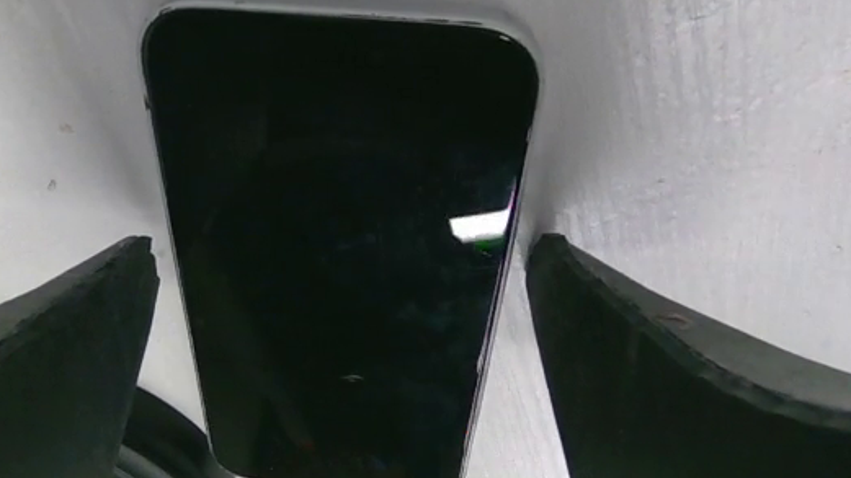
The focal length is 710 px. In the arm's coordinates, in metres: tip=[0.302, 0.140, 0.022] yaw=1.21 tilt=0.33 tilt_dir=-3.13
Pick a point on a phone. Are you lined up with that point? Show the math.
Phone: pixel (342, 240)
Going straight down, the gripper lands at: (345, 246)
Offset right in the image ~ -0.001 m
Offset up in the image ~ 0.003 m
Image right, in the arm's axes = (cos(yaw), sin(yaw)) = (cos(1.21), sin(1.21)) = (0.353, 0.936)
Image up, in the arm's axes = (-sin(yaw), cos(yaw)) = (-0.936, 0.353)
Move = offset right * image right + offset up * image up = -0.001 * (0.353, 0.936) + 0.003 * (-0.936, 0.353) = (-0.003, 0.000) m
Goal = tip + move = (0.302, 0.140) + (-0.003, 0.000) = (0.299, 0.140) m
Distance to move = sqrt((-0.003)**2 + 0.000**2) = 0.003 m
Lined up (within 0.02 m)? 0.003 < 0.02, so yes
